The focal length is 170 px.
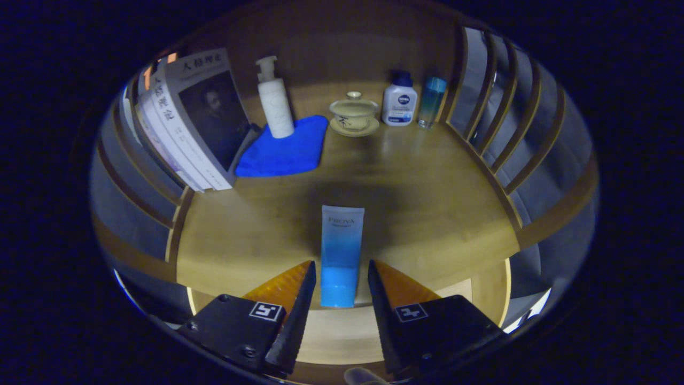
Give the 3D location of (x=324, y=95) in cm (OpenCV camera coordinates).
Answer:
(-4.1, -20.7, 26.0)

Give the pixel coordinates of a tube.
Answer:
(340, 251)

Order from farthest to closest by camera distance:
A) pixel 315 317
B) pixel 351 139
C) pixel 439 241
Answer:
1. pixel 351 139
2. pixel 439 241
3. pixel 315 317

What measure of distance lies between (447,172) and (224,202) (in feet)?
1.167

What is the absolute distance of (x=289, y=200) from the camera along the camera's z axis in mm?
217

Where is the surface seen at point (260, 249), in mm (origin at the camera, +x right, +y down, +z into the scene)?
(-103, 74, 177)

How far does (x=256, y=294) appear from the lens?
77 mm

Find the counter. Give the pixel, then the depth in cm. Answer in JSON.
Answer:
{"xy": [427, 182], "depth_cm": 23.0}

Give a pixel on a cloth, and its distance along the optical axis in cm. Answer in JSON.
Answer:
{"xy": [285, 146], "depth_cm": 26.0}

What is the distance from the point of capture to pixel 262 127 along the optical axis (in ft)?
0.979

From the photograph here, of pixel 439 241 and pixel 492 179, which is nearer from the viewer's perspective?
pixel 439 241

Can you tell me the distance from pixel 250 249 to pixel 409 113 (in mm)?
367

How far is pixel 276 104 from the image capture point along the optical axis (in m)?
0.224

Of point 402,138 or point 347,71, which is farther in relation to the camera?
point 402,138

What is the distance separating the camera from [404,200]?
214mm

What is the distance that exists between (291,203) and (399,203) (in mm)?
139

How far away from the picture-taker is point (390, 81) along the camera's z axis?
24.1 cm

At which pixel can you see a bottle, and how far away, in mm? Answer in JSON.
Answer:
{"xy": [275, 98], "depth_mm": 215}

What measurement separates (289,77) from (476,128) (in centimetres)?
35.1

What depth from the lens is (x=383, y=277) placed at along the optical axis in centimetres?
11.0

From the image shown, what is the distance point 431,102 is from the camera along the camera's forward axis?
261 mm
